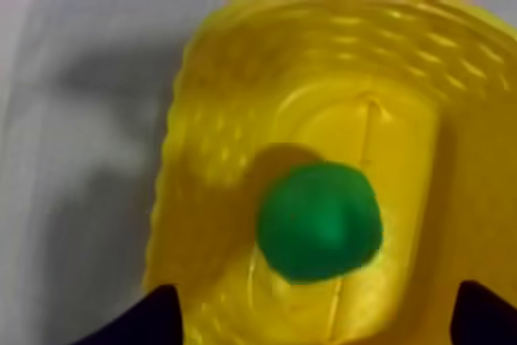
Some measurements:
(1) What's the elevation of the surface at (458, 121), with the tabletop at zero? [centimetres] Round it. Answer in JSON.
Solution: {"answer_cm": 2}
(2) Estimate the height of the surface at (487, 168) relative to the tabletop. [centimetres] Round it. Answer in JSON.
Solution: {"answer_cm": 5}
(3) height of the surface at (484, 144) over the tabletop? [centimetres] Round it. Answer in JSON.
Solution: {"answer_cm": 5}
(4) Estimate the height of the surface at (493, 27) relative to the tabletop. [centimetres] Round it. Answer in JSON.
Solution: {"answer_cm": 11}
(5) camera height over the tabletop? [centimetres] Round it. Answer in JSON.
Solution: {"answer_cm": 30}
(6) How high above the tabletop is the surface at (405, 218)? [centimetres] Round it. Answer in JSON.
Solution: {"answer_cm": 0}
